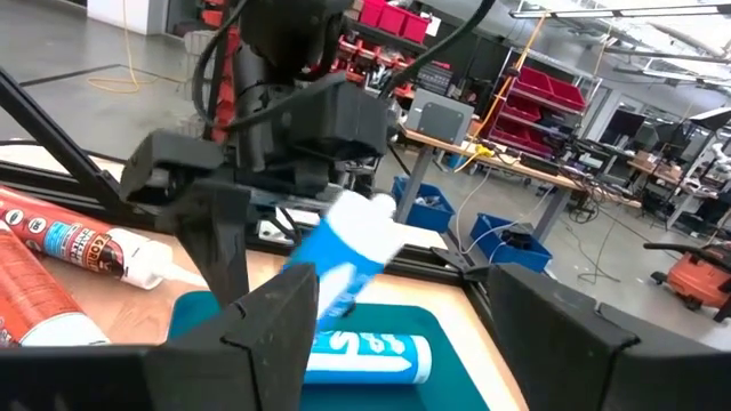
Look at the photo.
Prompt: Please report the distance between the lens and the point at (225,204).
(A) 0.19 meters (B) 0.74 meters (C) 0.38 meters (D) 0.10 meters
Response: (A)

Prompt: Please report the distance between the lens and the point at (545,378).
(A) 0.08 meters (B) 0.04 meters
Response: (A)

Prompt: Please report the distance between the lens and the point at (548,389).
(A) 0.07 meters (B) 0.15 meters (C) 0.32 meters (D) 0.65 meters
Response: (A)

Prompt: Please report the distance between the lens and the point at (66,82).
(A) 1.41 meters (B) 2.84 meters
Response: (B)

Prompt: Please report the distance between the lens and the point at (211,79).
(A) 3.59 meters (B) 2.22 meters (C) 5.80 meters
Response: (B)

